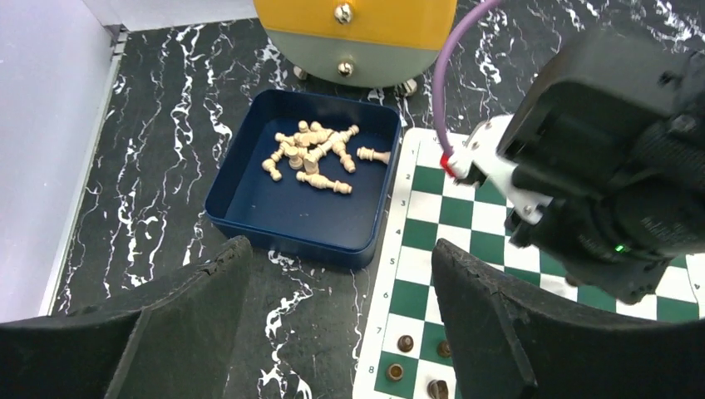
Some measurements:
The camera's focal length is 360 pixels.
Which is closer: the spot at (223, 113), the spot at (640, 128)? spot at (640, 128)
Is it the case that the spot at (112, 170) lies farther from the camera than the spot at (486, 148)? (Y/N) Y.
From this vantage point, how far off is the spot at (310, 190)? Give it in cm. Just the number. 43.8
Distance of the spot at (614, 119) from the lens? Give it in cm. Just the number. 14.6
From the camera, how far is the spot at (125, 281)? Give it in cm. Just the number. 40.2
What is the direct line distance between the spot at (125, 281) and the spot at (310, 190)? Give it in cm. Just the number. 23.4
